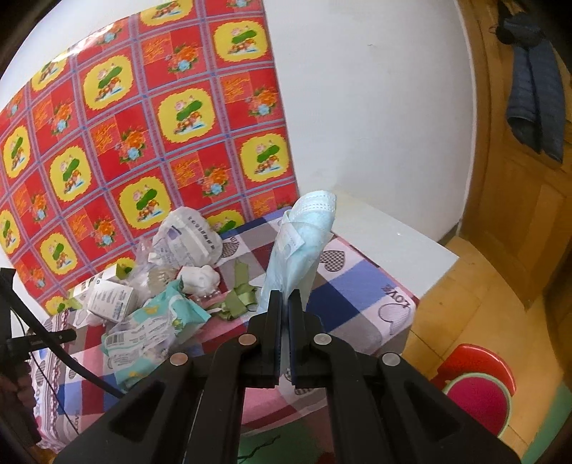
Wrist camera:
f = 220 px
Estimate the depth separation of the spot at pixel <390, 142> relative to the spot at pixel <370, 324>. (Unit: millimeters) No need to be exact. 374 mm
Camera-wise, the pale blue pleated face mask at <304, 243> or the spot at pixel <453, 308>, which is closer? the pale blue pleated face mask at <304, 243>
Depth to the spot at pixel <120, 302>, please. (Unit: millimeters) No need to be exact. 309 mm
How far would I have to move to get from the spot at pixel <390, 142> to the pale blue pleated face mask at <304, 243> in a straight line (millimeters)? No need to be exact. 699 mm
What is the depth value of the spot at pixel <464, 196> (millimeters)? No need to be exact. 1197 mm
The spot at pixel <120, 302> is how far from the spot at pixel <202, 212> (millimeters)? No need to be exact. 268 mm
